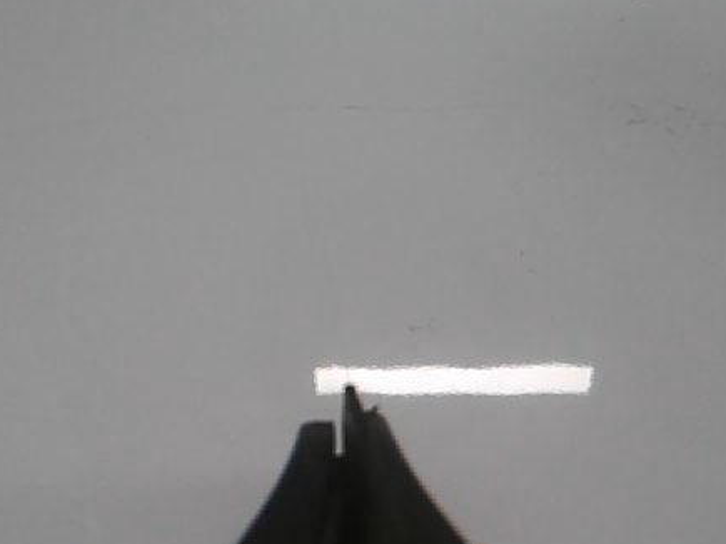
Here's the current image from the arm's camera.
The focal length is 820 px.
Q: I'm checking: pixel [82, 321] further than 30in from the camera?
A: No
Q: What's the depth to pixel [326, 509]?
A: Pixel [326, 509] sits about 0.09m away.
